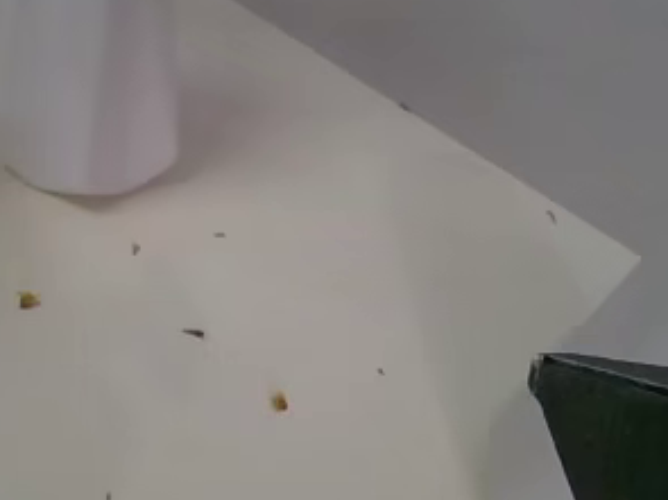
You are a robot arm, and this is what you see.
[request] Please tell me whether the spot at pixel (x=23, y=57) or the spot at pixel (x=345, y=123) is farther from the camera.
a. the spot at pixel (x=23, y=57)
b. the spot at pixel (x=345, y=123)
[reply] b
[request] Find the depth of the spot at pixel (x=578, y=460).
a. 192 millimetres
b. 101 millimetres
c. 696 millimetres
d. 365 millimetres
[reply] b
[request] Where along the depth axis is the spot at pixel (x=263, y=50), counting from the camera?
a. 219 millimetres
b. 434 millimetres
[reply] b
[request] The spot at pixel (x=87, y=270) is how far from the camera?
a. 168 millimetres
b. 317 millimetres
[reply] b
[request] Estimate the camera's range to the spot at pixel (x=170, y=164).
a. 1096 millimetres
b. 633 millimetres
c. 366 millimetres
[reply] c
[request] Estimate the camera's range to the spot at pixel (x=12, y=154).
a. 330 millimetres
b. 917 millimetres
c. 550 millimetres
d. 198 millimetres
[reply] a
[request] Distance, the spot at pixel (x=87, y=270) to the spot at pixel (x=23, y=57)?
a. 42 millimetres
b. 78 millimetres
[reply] b
